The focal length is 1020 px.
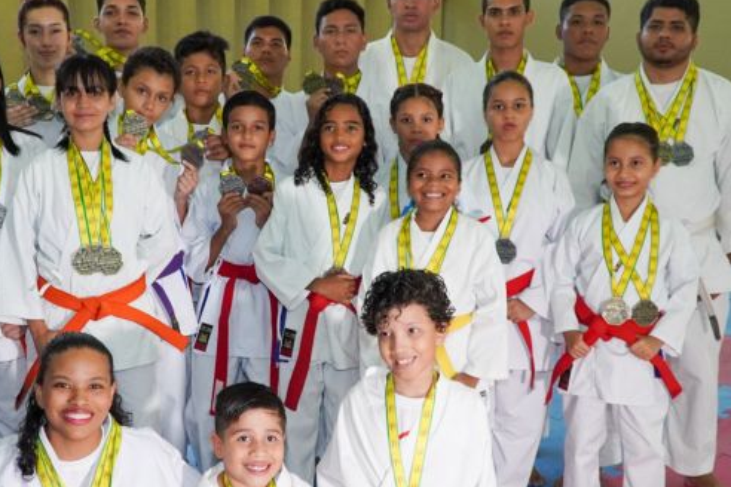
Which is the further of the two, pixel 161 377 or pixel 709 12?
pixel 709 12

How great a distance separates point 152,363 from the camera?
3.89 m

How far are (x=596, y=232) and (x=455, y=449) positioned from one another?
1331mm

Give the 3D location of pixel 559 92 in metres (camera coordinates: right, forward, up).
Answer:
(0.95, 5.11, 0.74)

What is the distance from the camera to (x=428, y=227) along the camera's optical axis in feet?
12.8

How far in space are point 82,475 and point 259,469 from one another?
0.49 m

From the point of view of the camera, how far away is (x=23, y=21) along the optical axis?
184 inches

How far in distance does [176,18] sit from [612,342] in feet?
49.4

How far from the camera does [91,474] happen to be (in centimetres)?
277

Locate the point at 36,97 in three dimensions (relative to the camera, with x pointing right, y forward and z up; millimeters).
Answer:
(-1457, 4495, 647)

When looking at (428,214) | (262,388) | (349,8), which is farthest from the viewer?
(349,8)

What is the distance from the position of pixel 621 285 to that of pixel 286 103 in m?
2.10

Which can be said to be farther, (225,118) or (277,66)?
(277,66)

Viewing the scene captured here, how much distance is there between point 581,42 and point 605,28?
133 millimetres

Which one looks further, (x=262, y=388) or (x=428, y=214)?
(x=428, y=214)

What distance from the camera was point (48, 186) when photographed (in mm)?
3616

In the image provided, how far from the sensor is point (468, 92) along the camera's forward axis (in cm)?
516

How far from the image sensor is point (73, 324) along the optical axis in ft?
11.8

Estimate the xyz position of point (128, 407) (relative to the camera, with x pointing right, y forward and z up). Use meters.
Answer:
(-0.92, 3.90, -0.64)

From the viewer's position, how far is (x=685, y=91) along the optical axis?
4614 mm

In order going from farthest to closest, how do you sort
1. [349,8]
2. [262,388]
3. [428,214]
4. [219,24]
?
[219,24]
[349,8]
[428,214]
[262,388]

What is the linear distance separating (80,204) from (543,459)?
2.75 m

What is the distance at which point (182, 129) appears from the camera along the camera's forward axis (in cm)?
471
